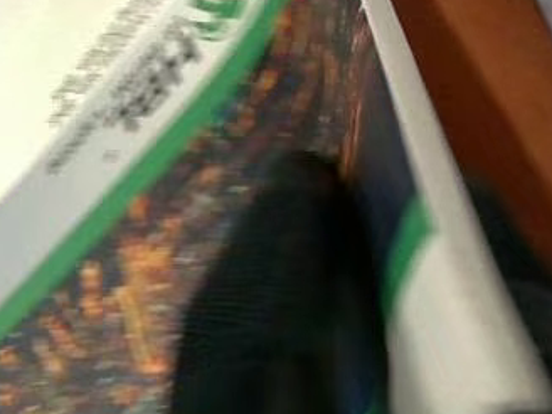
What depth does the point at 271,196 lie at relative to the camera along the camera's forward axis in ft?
0.279

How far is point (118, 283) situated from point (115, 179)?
0.021 meters

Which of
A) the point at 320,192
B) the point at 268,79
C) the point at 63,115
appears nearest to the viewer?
the point at 320,192

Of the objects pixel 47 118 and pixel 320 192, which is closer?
pixel 320 192

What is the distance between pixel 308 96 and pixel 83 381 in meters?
0.070

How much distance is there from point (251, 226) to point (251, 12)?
0.061 meters

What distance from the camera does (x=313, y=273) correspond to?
0.073 metres

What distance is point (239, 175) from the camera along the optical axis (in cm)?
12.2

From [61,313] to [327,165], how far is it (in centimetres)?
7.3

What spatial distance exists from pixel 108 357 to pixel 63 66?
0.239 ft

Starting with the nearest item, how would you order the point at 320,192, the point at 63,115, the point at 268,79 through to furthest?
the point at 320,192 < the point at 268,79 < the point at 63,115

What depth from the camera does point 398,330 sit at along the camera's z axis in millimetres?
71

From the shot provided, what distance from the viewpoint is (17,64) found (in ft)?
0.589

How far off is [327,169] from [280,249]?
2.2 centimetres

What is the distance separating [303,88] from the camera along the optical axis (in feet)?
0.375

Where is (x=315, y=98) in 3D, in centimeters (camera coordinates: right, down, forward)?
(0.7, -1.8, 11.1)

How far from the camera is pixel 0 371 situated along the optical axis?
5.75 inches

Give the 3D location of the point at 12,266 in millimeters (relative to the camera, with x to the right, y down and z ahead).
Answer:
(-57, 13, 154)

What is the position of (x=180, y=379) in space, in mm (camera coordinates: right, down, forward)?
(-9, 17, 70)

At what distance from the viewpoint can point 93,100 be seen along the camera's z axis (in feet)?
0.503

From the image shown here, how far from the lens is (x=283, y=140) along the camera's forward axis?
0.117 meters

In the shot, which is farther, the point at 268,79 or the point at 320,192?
the point at 268,79
